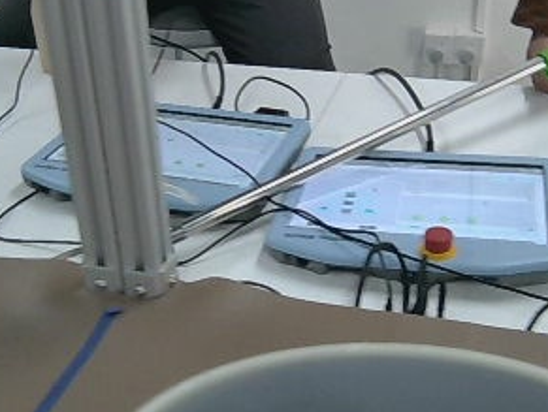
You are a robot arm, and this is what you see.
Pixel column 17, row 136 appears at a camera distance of 117.2 cm.
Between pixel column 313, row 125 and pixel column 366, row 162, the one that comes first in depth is pixel column 366, row 162.
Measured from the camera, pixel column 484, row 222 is 88.0 cm away.
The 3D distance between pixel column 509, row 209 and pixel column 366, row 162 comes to 18.2 cm.
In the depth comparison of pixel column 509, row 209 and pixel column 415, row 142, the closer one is pixel column 509, row 209.
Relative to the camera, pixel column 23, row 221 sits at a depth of 98.6 cm.
